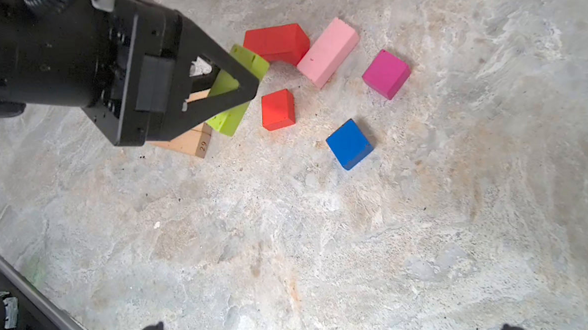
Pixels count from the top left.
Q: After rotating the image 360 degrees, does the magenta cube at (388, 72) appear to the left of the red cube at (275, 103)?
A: No
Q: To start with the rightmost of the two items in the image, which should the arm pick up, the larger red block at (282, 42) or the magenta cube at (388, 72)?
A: The magenta cube
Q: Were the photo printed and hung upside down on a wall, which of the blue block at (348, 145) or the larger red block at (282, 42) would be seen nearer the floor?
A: The larger red block
